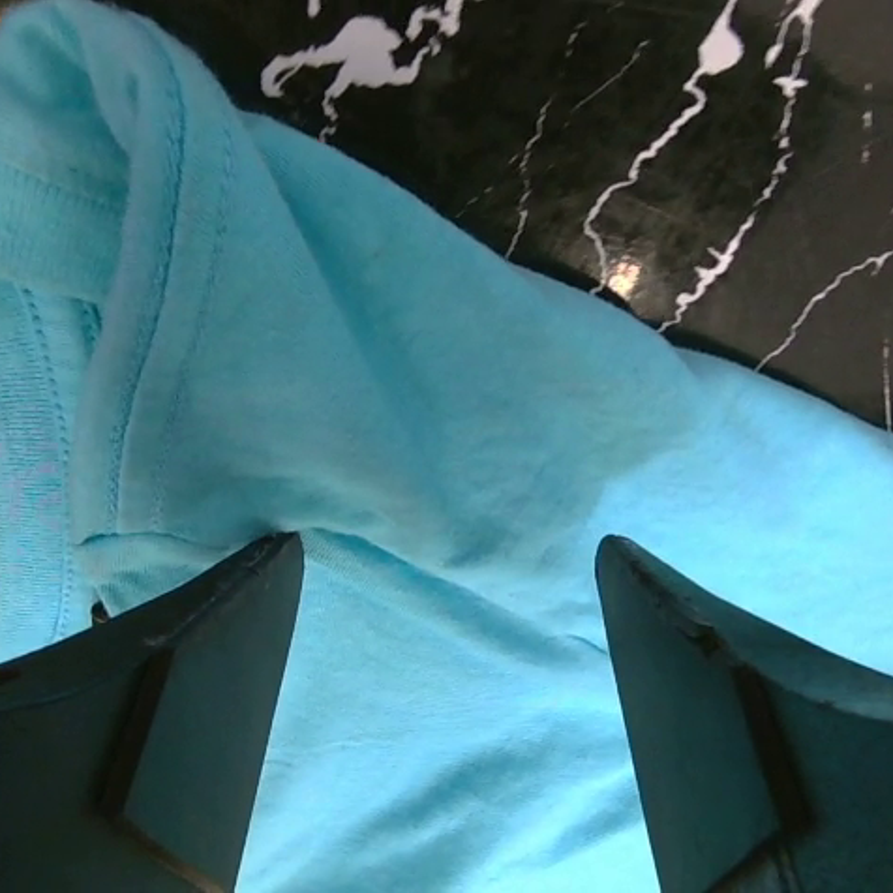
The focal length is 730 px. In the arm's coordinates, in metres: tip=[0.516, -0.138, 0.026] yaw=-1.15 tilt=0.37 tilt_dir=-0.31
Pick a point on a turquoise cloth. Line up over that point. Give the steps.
Turquoise cloth: at (224, 340)
Going straight down, the gripper lands at: (445, 544)
Error right in the picture ≈ -0.036 m
Error up in the picture ≈ 0.050 m
Picture right, in the arm's axes = (cos(yaw), sin(yaw)) = (cos(-1.15), sin(-1.15)) = (0.408, -0.913)
Picture up, in the arm's axes = (-sin(yaw), cos(yaw)) = (0.913, 0.408)
Move = error right × picture right + error up × picture up = -0.036 × (0.408, -0.913) + 0.050 × (0.913, 0.408) = (0.031, 0.053) m
New position = tip + move = (0.516, -0.138) + (0.031, 0.053) = (0.547, -0.085) m
Length of the move = √(0.031² + 0.053²) = 0.061 m
Already lined up (within 0.02 m)? 0.061 ≥ 0.02, so no
